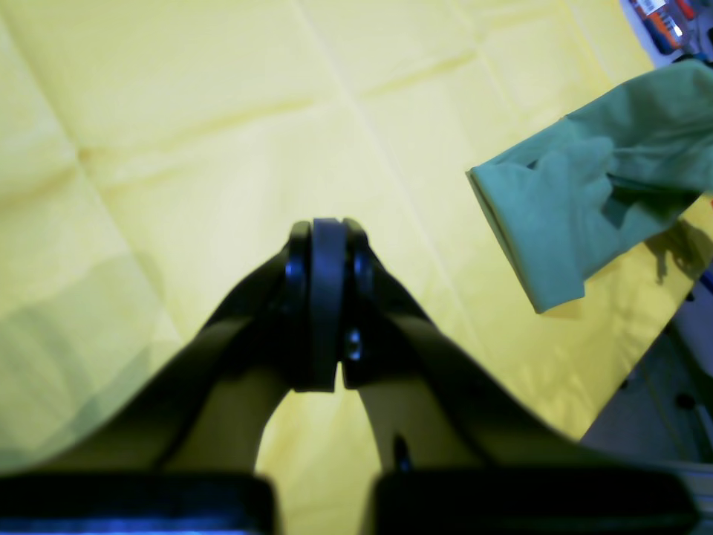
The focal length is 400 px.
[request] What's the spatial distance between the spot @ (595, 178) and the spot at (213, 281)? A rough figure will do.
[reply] 449 millimetres
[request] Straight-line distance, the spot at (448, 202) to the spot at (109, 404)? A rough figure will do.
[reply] 314 millimetres
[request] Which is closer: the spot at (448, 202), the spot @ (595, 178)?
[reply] the spot at (448, 202)
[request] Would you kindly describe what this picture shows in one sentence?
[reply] A black gripper is held over a creased yellow surface, with a folded teal cloth lying towards the right edge.
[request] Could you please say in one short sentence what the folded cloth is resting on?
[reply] The folded cloth is on the creased yellow surface.
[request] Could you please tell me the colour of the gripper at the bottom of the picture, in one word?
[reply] Black
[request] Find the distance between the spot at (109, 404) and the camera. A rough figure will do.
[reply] 204 millimetres
